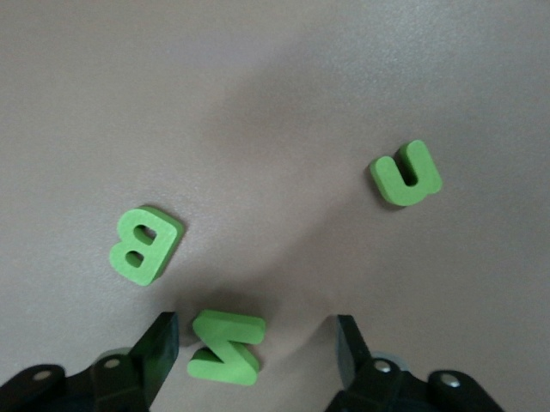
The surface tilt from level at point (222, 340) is 1°.
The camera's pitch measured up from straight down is 6°.
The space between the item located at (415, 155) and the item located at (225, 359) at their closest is 75 millimetres.
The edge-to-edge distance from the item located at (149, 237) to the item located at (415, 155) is 83 millimetres.
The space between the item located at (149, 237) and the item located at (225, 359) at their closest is 25 millimetres.
